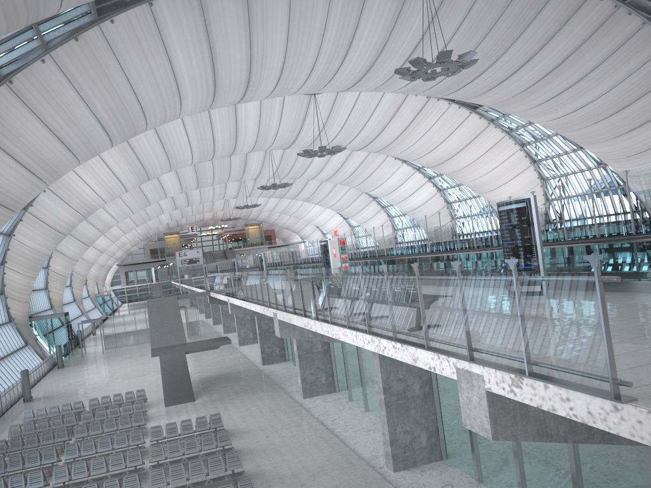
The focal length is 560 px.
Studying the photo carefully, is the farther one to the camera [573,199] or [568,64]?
[568,64]

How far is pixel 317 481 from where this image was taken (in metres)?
15.8

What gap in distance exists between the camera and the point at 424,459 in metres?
16.2

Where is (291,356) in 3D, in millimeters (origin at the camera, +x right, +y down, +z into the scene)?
(-2065, 6814, 34236)

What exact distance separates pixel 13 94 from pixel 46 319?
3038cm

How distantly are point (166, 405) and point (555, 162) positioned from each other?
41.2 m

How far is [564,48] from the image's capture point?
112 feet

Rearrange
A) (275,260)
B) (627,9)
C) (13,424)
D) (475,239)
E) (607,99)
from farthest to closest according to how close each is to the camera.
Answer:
(275,260)
(607,99)
(627,9)
(13,424)
(475,239)

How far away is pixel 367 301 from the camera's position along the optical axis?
336 inches

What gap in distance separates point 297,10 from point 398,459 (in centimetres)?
2133

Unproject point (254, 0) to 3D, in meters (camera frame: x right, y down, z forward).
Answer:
(-3.30, -11.34, 26.21)

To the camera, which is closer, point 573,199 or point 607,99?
point 573,199

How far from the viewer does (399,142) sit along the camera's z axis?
54040 millimetres

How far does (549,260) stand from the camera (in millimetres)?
4532

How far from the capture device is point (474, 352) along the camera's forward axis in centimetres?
579

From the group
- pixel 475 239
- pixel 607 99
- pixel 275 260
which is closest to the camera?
pixel 475 239

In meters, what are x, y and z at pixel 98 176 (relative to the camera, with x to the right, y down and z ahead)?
(-17.61, -5.26, 43.80)

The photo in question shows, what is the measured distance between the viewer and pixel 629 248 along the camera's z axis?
9616mm

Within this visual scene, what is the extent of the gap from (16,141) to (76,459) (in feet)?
47.7

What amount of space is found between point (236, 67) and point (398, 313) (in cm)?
2520

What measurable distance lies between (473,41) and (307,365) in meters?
21.0

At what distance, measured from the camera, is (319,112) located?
47994 mm

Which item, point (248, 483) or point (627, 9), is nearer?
point (248, 483)
